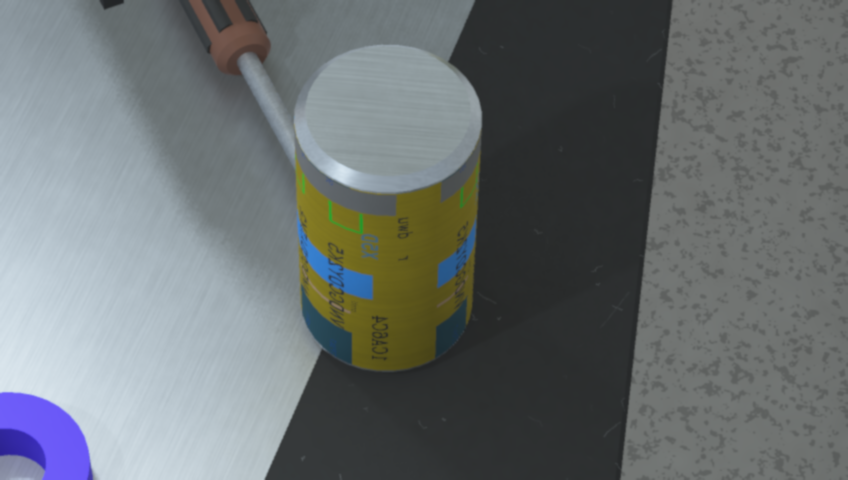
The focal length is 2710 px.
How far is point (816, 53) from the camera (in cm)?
221.3
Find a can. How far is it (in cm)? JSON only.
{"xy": [387, 205], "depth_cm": 94.0}
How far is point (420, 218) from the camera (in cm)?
95.0
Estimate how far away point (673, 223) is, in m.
2.111
